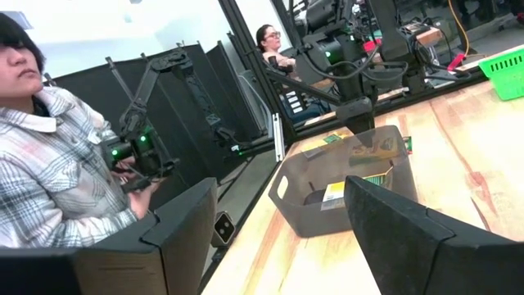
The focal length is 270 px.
**Question:** How far do I shift left or right to line up with the box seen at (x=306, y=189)? (Unit: centimeters) Just the number. Positive means right.
**Answer:** 7.0

**Question:** From the fingertips, how far forward (along the gripper axis) is the box? (Unit: centimeters) Just the number.
**Answer:** 33.6

